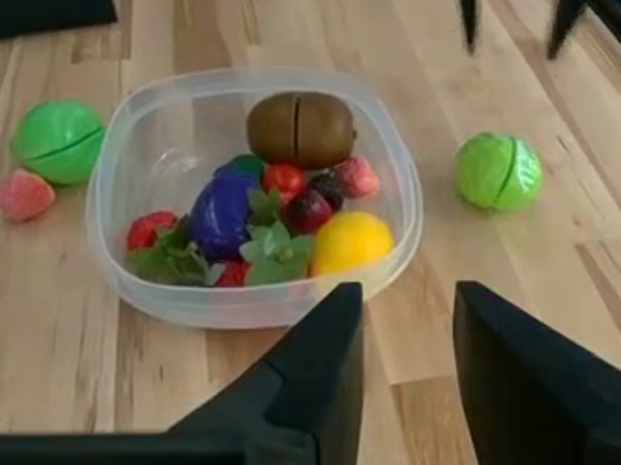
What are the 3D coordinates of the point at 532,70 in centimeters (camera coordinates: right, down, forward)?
(18.0, -13.2, 47.5)

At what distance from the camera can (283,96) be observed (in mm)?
367

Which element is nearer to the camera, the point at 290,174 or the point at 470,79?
the point at 290,174

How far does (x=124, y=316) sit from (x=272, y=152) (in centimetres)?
12.2

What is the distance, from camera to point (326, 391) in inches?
2.66

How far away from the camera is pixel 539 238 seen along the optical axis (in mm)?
367

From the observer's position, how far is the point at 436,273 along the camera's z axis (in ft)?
1.146

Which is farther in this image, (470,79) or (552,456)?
(470,79)

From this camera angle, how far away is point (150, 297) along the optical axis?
0.934ft

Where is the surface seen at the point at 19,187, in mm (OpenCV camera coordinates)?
(-162, -26, 353)

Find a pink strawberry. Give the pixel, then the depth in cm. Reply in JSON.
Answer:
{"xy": [23, 197], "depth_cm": 35.4}

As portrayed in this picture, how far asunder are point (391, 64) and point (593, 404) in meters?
0.441

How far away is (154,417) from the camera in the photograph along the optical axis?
0.971 ft

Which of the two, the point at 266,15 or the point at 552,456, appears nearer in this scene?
the point at 552,456

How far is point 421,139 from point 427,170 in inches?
1.20

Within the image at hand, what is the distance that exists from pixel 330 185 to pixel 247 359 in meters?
0.104

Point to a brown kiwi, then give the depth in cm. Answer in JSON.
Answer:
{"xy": [302, 124], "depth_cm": 35.7}

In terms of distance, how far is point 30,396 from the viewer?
302 millimetres

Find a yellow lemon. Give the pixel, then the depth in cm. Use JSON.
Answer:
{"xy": [348, 245], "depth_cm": 30.2}

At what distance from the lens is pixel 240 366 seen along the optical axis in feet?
1.025
